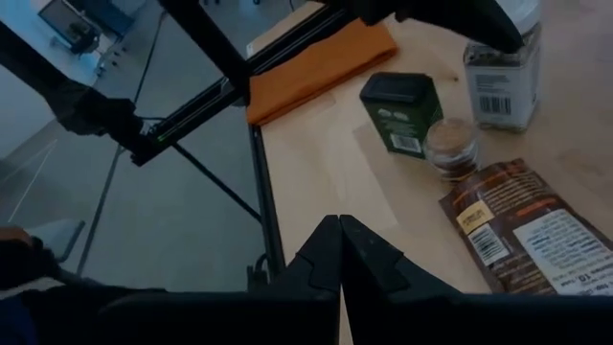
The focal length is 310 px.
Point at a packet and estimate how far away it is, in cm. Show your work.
Position in the image: (541, 253)
Edge pixels: (490, 286), (566, 203)
Size in the image = sqrt((566 - 490)^2 + (286 - 203)^2) = 113 px
Physical size ≈ 7.7 cm
Depth = focal length * physical size / size in the image = 310 * 7.7 / 113 = 21.1 cm
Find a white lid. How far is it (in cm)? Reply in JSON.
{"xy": [524, 18], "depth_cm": 19.0}
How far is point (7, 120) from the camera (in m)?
3.739
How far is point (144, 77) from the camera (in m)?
3.602
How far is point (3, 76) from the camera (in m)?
3.594
